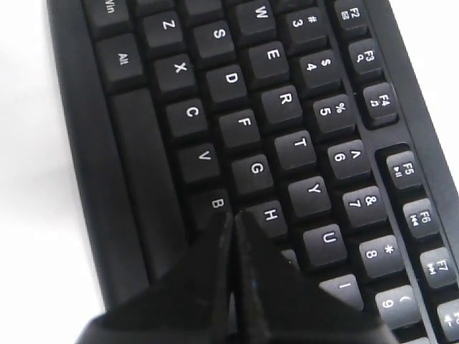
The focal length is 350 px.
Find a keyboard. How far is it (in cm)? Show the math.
Pixel: (280, 110)
Endpoints: (77, 172), (449, 172)
Apparent size = 449 − 77 = 372 px
Real size ≈ 14.9 cm
Depth = focal length × real size / apparent size = 350 × 14.9 / 372 = 14.0 cm
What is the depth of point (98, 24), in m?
0.146
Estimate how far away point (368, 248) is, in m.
0.134
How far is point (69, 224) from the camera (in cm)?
15.1
